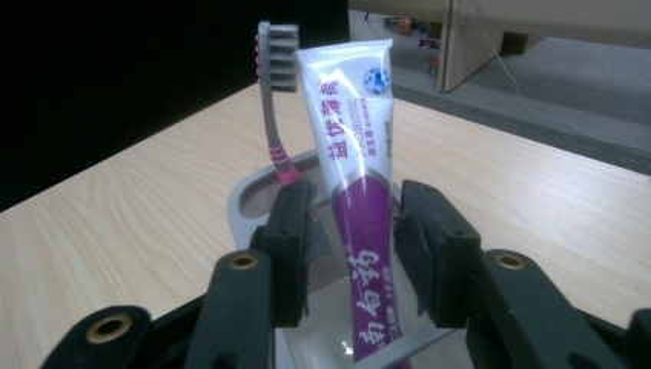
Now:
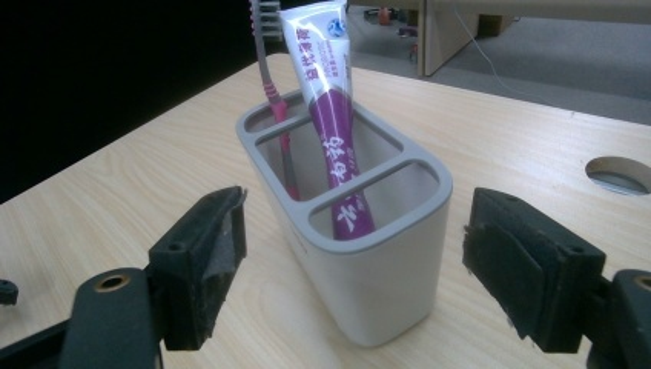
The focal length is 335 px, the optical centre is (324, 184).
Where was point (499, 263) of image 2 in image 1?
on the gripper
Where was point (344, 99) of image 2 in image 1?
[382, 189]
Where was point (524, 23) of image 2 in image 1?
[550, 43]
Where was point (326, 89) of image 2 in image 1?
[358, 175]
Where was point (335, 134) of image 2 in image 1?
[367, 246]
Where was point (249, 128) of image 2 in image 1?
[245, 202]
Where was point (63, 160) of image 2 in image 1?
[47, 174]
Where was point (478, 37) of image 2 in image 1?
[502, 54]
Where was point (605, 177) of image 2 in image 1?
out of view
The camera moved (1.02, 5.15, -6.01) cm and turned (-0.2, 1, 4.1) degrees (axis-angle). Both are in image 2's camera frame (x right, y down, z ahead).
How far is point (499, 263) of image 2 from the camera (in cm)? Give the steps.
In image 1: it moves with the camera, so can't triangulate
Depth ≈ 8.2 cm
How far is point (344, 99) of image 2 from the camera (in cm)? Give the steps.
In image 1: (382, 189)
Lens distortion: small
Without the rotation = (382, 189) rotated by (0.2, -1, -4.1) degrees = (376, 184)
Parallax in y = 184 - 99 = 85 px
Pixels from centre = 184 - 184 = 0 px
Depth = (focal length · move down - pixels from centre · move ahead) / parallax = (335 · 5.15 - 0 · (-6.01)) / 85 = (1725.25 - 0) / 85 = 1725.25 / 85 = 20.3 cm
